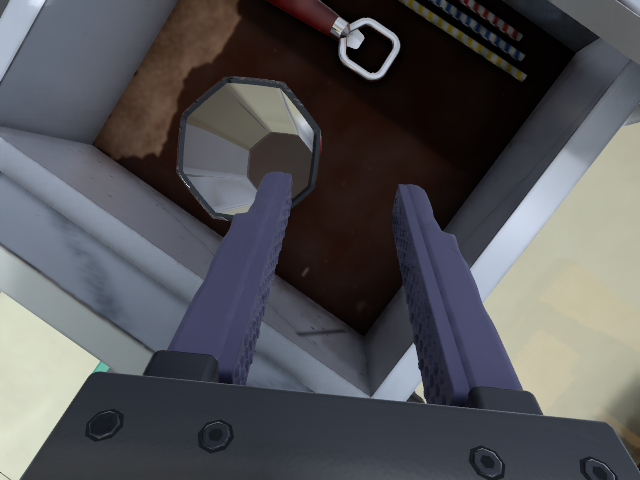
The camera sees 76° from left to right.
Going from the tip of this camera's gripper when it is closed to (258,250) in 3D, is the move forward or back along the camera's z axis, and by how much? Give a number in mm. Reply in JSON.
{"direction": "back", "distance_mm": 53}

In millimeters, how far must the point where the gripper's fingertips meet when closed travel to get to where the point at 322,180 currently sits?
165

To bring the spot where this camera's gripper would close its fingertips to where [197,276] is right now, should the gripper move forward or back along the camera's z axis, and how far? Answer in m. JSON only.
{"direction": "forward", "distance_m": 0.069}

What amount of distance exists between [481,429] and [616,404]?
799mm

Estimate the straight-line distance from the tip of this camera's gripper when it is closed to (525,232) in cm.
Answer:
11.6

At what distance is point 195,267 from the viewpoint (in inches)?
9.64

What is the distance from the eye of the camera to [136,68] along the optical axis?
0.330 meters

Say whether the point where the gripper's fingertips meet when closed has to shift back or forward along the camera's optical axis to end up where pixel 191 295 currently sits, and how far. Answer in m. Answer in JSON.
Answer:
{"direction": "forward", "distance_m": 0.070}

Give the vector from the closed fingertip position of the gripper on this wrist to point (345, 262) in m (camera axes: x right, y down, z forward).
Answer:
(0.012, 0.036, 0.168)

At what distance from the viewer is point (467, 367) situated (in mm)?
82

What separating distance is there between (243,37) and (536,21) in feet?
0.730

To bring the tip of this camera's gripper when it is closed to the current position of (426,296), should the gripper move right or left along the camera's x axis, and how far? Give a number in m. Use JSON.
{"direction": "right", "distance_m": 0.018}

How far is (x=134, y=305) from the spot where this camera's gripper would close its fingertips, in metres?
0.118

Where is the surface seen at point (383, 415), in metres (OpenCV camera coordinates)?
(0.009, 0.026, 0.060)

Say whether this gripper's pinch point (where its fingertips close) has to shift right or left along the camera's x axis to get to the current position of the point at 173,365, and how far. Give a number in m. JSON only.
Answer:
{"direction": "left", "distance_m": 0.036}

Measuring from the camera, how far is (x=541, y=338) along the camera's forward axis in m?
0.663

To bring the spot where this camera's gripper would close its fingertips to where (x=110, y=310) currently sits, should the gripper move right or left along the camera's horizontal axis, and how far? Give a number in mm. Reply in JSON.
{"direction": "left", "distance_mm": 105}

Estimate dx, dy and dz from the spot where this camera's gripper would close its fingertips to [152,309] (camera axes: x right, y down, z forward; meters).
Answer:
(-0.095, 0.053, 0.041)

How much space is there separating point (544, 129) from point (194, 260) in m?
0.237

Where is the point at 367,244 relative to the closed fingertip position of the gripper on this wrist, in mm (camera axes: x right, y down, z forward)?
(29, 21, 165)
